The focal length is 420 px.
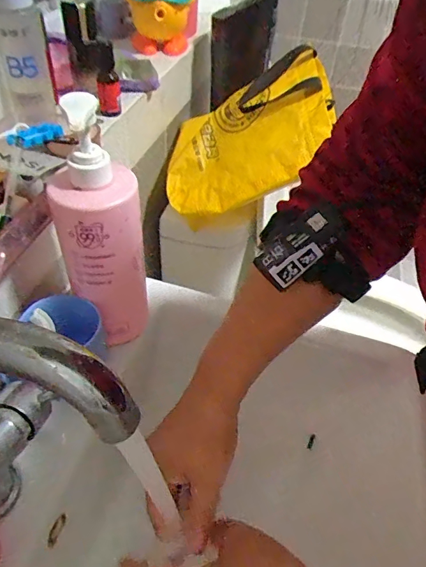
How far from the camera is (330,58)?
58.85 inches

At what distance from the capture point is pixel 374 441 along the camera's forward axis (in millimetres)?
468

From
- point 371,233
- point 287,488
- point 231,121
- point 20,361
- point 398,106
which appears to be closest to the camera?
point 20,361

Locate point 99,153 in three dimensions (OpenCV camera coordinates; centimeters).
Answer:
(-9.6, -11.1, 36.1)

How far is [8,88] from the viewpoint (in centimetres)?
49.0

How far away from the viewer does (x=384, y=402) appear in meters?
0.48

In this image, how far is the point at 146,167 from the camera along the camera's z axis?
2.472ft

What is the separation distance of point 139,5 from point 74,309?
52.6cm

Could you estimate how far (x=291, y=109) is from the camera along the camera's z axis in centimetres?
59.8

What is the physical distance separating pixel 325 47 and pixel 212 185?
1.13m

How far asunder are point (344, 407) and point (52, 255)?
385 millimetres

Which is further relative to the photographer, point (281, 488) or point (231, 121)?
point (231, 121)

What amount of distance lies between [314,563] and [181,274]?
0.50 meters

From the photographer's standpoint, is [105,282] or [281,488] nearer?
[105,282]

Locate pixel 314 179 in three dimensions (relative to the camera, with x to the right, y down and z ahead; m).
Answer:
(0.081, -0.083, 0.337)

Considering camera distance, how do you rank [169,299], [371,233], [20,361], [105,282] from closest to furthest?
[20,361], [371,233], [105,282], [169,299]

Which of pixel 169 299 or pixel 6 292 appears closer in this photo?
pixel 6 292

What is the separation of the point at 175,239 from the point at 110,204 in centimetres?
39.9

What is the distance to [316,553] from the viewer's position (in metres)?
0.42

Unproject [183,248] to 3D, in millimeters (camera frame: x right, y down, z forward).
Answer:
(-52, -63, 766)

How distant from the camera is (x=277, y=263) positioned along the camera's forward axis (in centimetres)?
29.8

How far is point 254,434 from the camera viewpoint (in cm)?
49.4

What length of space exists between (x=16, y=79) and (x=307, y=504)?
57.3 centimetres
